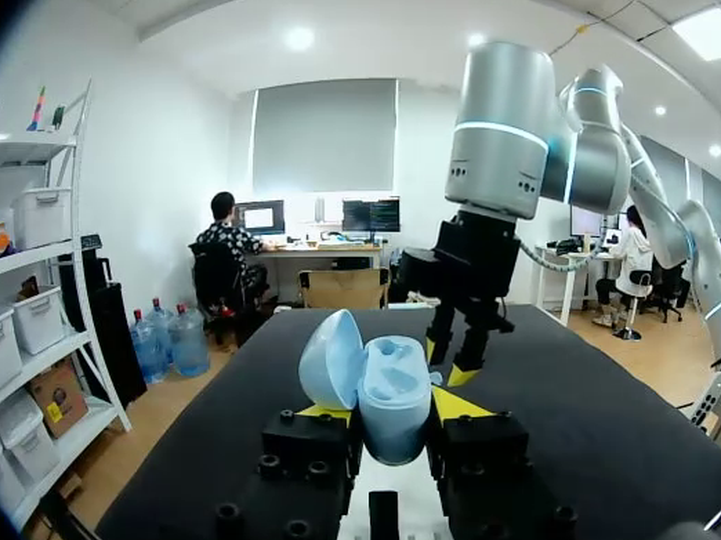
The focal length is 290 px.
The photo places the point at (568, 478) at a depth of 6.6in.
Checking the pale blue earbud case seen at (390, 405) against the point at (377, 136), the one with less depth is the pale blue earbud case seen at (390, 405).
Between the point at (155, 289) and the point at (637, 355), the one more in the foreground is the point at (637, 355).
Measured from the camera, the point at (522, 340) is 19.1in away.
